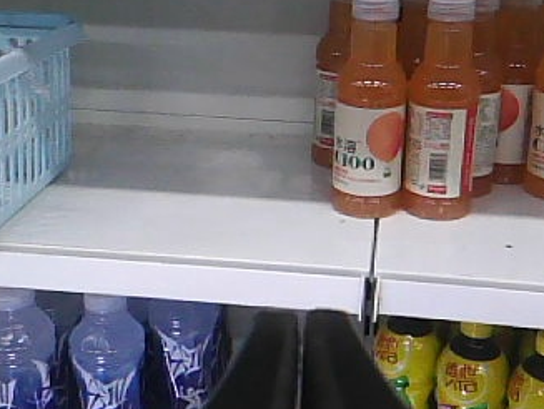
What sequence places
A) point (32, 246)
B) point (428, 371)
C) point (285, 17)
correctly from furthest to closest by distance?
1. point (285, 17)
2. point (428, 371)
3. point (32, 246)

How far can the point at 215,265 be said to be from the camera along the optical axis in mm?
660

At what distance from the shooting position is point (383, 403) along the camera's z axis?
0.091 m

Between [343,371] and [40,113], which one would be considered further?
[40,113]

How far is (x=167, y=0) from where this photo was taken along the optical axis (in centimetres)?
93.9

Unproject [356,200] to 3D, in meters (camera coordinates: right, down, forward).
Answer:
(0.075, -0.003, 0.735)

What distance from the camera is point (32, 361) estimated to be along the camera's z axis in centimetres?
79.9

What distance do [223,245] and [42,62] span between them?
0.758 ft

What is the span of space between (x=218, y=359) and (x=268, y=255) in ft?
0.965

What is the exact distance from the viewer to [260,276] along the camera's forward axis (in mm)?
652

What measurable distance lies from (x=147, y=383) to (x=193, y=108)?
318 mm

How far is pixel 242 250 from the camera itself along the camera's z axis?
681 millimetres

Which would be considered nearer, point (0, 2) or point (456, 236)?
point (456, 236)

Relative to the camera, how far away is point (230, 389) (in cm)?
9.4

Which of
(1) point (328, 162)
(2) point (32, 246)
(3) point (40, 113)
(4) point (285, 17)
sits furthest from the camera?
(4) point (285, 17)

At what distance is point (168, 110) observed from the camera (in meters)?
0.979

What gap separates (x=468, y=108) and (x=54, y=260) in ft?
1.201

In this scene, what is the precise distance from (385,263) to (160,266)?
17.9 cm

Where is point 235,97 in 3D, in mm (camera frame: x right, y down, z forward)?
(-44, -126, 961)

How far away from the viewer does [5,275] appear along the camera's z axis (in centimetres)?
68.0

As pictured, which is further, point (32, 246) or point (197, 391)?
point (197, 391)

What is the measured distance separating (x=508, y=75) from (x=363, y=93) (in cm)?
16.9

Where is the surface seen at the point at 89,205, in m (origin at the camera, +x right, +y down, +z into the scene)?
(-0.168, 0.001, 0.764)
